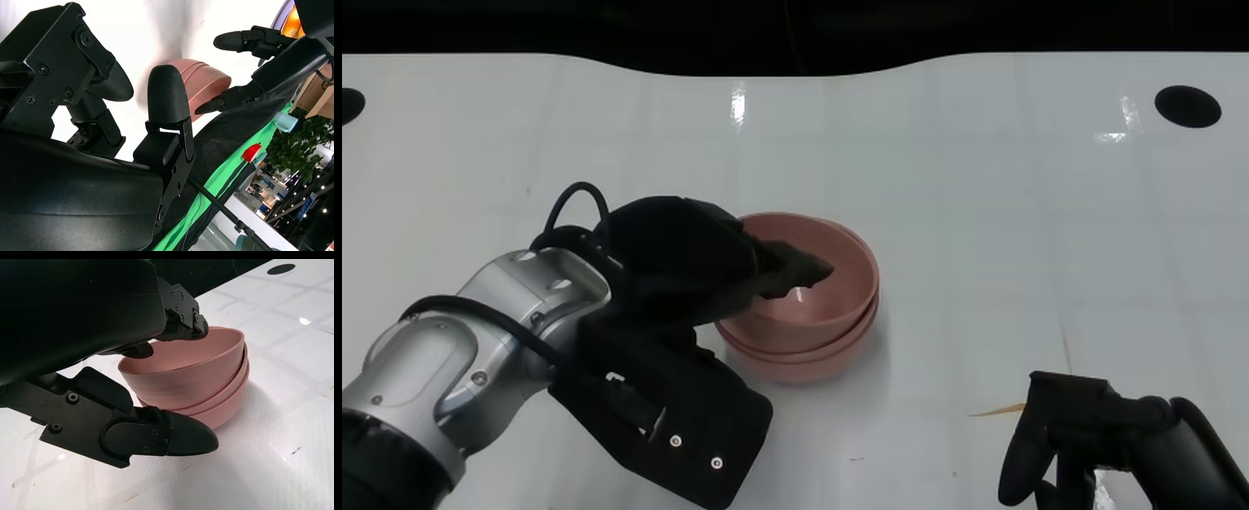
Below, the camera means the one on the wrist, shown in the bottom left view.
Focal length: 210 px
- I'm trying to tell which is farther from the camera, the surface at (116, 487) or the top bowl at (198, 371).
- The surface at (116, 487) is farther.
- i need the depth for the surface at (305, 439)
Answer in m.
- 0.183m from the camera.
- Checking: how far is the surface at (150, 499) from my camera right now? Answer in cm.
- Depth: 19.0cm.
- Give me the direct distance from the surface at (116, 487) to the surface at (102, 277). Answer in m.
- About 0.205m, straight-line.
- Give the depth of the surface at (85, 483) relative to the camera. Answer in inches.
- 8.9in.
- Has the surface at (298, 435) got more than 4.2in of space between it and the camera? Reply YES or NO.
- YES
